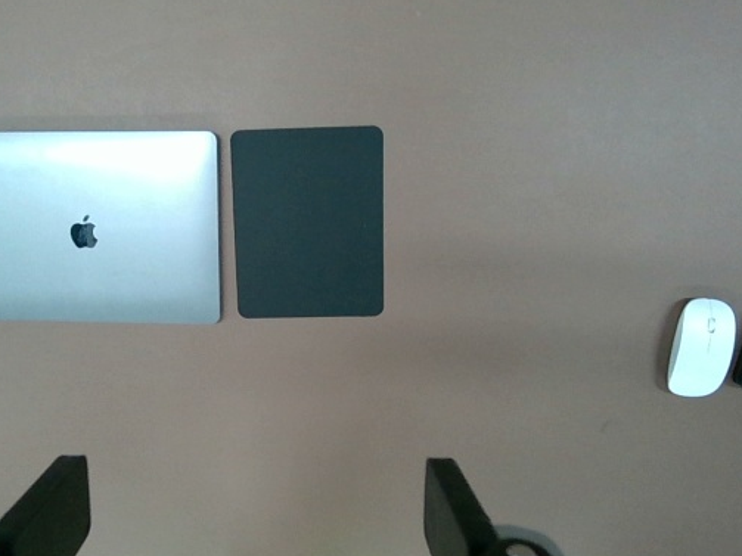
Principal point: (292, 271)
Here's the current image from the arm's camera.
In millimeters, what is the displacement from the camera's optical center to the silver laptop? Use the axes x right, y down, z forward.
Answer:
(-237, -49, 632)
Locate the white mouse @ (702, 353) in 3D relative to the camera. Output x, y, z in millimeters, where the axes are x right, y down, z forward.
Answer:
(447, 89, 616)
